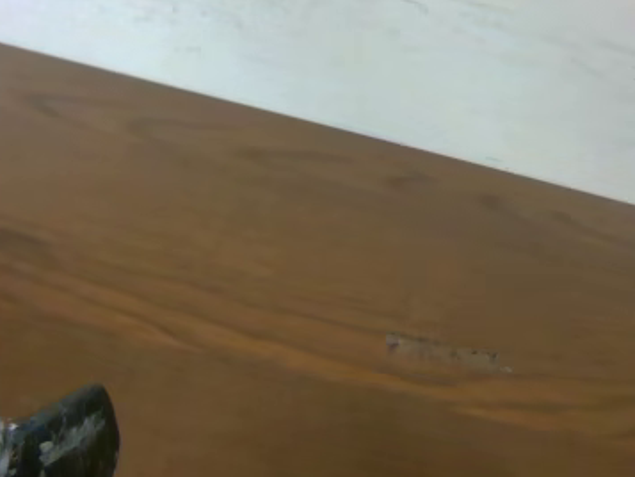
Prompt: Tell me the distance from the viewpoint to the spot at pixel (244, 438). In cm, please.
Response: 28.0 cm

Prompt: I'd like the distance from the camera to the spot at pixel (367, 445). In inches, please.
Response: 11.2 in

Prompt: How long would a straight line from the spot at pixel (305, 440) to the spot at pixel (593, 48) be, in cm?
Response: 43.7 cm

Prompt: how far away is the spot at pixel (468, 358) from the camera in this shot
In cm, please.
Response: 34.4 cm

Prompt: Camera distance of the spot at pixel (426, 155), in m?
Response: 0.576 m

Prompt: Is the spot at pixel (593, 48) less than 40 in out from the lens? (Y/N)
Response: Y

